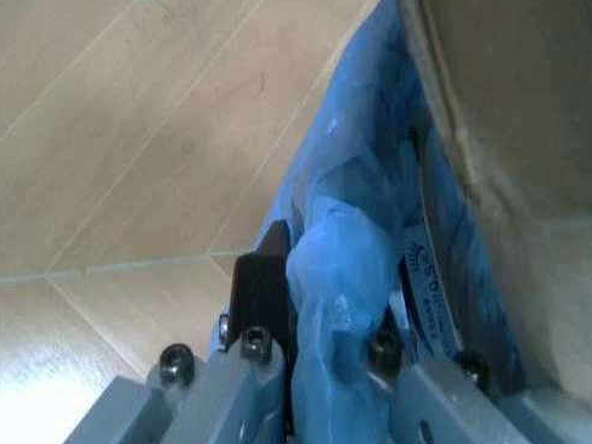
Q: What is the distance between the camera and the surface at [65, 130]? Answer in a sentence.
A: From the lens, the surface at [65, 130] is about 47.3 centimetres away.
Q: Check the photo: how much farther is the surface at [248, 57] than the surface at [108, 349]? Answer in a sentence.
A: With the surface at [108, 349] set to zero depth, the surface at [248, 57] sits at 18.4 centimetres.
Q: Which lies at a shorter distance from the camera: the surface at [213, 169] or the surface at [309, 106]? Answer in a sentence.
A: Looking at the surface at [213, 169] and the surface at [309, 106], what sits nearer the lens is the surface at [213, 169].
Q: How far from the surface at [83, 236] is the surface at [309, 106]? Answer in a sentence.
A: The distance separating the surface at [309, 106] and the surface at [83, 236] is roughly 35.1 centimetres.
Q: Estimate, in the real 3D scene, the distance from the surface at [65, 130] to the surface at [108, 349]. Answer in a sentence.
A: The estimated distance from the surface at [108, 349] to the surface at [65, 130] is 21.7 centimetres.
